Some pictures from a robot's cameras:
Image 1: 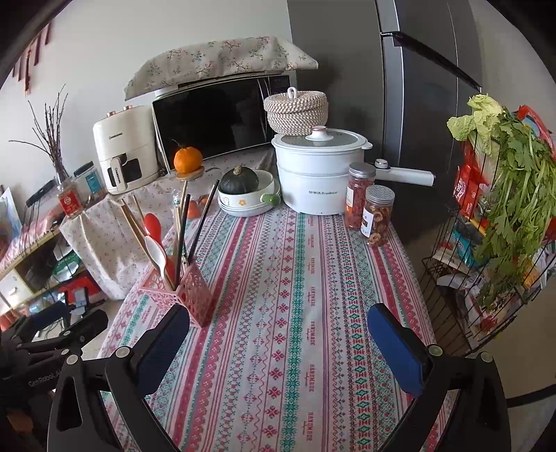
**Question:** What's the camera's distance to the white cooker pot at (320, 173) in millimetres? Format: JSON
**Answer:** {"answer_mm": 426}

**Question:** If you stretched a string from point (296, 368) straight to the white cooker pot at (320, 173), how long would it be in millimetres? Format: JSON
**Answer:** {"answer_mm": 364}

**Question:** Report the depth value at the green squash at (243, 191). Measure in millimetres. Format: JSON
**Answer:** {"answer_mm": 505}

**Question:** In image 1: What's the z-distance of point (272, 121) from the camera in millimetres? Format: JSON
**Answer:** {"answer_mm": 479}

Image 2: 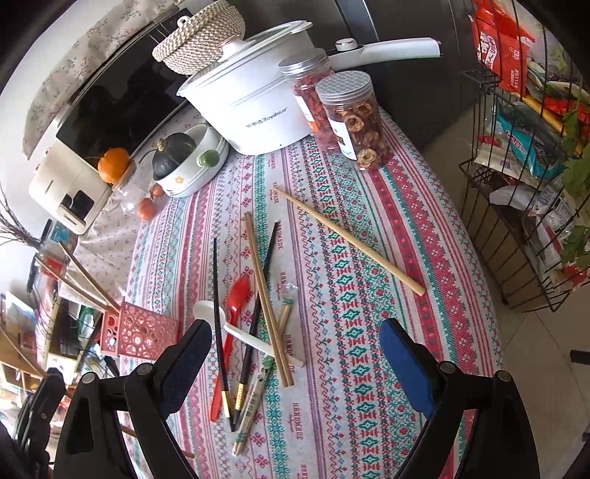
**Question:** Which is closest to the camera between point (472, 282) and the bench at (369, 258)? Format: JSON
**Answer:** {"answer": "point (472, 282)"}

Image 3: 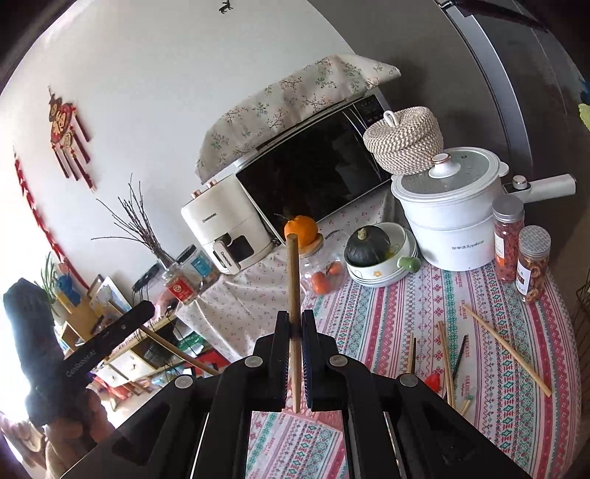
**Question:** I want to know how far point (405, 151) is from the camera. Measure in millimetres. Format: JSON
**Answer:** {"answer_mm": 341}

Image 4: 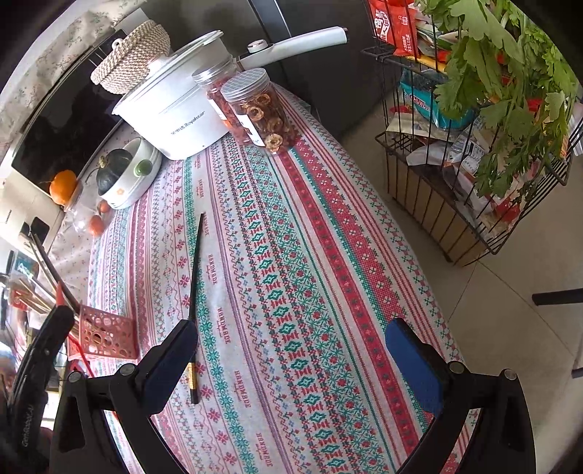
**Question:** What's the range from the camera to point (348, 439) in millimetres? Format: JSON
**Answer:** {"answer_mm": 142}

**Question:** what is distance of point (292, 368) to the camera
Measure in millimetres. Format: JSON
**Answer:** {"answer_mm": 186}

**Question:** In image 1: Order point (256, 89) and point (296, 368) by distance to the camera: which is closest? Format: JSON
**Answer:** {"answer": "point (296, 368)"}

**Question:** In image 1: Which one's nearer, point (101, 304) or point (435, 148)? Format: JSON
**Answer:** {"answer": "point (435, 148)"}

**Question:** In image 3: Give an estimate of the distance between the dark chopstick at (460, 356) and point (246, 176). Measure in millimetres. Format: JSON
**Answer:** {"answer_mm": 595}

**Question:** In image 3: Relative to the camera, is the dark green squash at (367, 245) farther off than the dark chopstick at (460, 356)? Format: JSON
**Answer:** {"answer": true}

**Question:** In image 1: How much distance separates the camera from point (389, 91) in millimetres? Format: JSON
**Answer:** {"answer_mm": 425}

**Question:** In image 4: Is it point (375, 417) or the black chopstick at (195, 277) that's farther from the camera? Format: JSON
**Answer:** {"answer": "black chopstick at (195, 277)"}

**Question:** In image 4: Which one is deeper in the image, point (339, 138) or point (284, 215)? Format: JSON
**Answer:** {"answer": "point (339, 138)"}

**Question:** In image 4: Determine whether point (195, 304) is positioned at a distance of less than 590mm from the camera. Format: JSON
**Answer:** {"answer": true}

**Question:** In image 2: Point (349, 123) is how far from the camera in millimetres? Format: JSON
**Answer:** {"answer_mm": 198}

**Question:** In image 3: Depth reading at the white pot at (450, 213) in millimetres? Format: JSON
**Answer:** {"answer_mm": 288}

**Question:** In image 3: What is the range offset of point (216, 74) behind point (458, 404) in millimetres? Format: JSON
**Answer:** {"answer_mm": 430}

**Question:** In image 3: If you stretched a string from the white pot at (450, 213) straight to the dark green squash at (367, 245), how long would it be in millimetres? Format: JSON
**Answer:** {"answer_mm": 189}

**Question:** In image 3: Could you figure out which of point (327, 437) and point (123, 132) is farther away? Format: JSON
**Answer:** {"answer": "point (123, 132)"}

